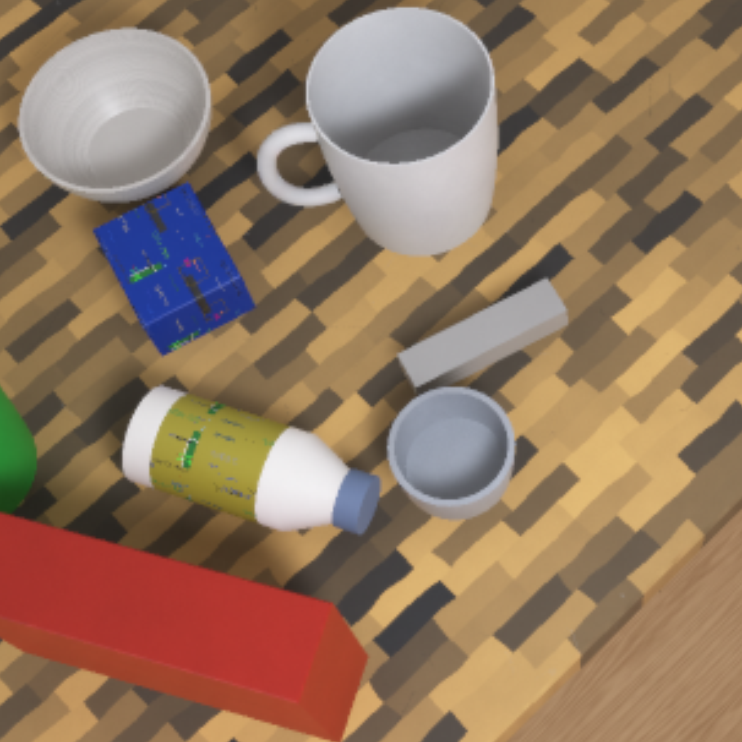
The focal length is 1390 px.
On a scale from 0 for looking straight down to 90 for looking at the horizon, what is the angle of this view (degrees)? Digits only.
25
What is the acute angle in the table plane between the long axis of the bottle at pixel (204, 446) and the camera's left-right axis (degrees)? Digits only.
22
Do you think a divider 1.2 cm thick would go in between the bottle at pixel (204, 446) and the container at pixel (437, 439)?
nope
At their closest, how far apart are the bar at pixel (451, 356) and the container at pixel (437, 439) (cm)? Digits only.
1.1
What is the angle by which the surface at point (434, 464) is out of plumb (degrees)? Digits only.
90
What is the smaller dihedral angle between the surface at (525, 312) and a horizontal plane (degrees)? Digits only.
1
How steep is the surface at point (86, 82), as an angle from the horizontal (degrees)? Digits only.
60
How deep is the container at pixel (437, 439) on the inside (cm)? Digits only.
2.7
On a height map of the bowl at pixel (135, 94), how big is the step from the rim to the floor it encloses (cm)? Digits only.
4.1
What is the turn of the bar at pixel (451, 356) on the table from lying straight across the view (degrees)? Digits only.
26
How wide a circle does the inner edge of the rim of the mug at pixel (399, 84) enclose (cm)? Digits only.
9.0
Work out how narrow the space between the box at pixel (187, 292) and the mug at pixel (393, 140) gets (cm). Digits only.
3.5
